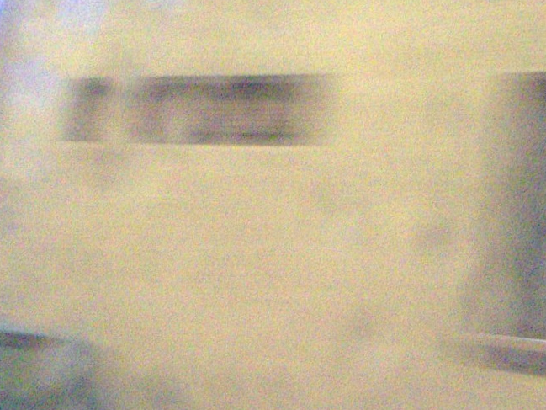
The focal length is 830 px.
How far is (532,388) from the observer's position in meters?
4.49

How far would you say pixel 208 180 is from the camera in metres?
5.68

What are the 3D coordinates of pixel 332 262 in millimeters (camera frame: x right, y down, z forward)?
(366, 342, 5152)

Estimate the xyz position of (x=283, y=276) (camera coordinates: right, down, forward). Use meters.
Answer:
(0.07, 0.44, 5.30)

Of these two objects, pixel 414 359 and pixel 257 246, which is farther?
pixel 257 246

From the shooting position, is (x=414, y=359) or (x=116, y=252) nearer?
(x=414, y=359)

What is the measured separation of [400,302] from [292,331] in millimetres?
722

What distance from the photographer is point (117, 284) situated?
5.85m

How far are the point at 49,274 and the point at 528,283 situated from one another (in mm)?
3401

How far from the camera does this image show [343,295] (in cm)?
507

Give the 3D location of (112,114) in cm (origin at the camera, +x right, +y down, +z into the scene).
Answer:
(-120, -64, 633)

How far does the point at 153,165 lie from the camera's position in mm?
5914

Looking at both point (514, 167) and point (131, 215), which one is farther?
point (131, 215)

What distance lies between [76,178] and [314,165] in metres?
1.91

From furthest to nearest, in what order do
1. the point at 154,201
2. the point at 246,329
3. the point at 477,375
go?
1. the point at 154,201
2. the point at 246,329
3. the point at 477,375

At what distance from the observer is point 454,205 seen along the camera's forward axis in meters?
4.90

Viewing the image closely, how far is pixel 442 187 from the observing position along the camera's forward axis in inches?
194

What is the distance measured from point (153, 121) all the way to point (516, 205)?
8.52ft

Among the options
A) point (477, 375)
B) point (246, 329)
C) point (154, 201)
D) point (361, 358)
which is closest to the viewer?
point (477, 375)

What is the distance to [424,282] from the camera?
487cm

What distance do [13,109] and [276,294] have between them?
2.74 m

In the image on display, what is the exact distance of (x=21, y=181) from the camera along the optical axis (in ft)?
21.1

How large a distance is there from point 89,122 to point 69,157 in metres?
0.32
